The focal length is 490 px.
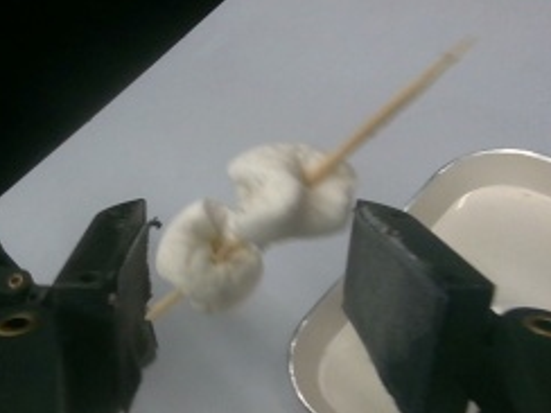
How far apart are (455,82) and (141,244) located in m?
0.263

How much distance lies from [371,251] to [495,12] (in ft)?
0.966

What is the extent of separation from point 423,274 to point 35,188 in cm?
40.9

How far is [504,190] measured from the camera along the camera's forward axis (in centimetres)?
24.7

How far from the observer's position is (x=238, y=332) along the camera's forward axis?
25.0 centimetres

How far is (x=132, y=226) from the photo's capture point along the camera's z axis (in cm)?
9.1

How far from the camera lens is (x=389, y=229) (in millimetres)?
93

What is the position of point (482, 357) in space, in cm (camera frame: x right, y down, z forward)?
(3.0, 2.2, 7.6)

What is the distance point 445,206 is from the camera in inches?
9.87

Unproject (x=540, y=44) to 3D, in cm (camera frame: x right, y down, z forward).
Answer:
(14.7, -9.1, 30.1)

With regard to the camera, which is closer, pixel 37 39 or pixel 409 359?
pixel 409 359

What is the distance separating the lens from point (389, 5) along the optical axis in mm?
380

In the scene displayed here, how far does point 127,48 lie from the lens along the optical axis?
0.756 m

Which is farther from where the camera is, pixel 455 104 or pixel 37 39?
pixel 37 39

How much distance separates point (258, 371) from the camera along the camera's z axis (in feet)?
0.766

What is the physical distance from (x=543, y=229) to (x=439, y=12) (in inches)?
7.38

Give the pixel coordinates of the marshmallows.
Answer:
(254,224)
